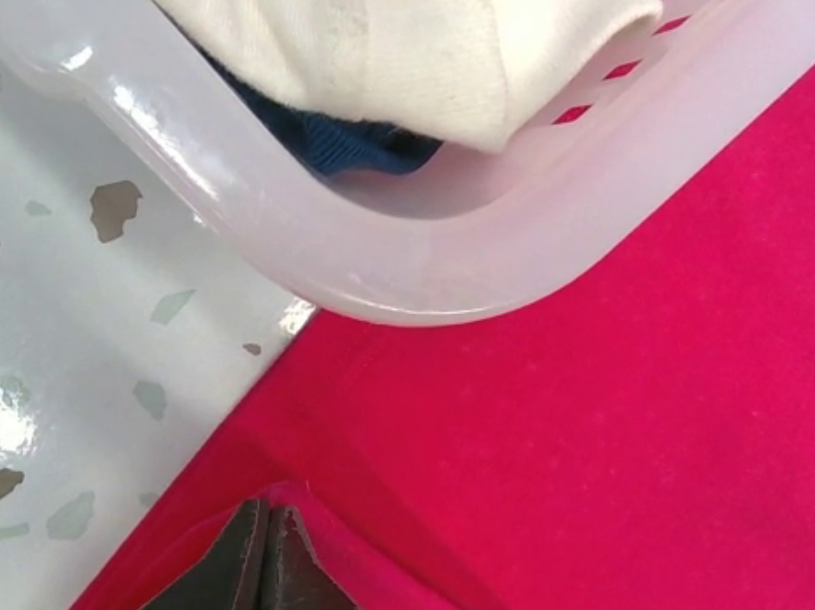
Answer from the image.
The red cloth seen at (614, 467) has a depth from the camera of 213 millimeters.
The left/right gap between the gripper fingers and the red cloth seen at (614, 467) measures 105 millimeters to the right.
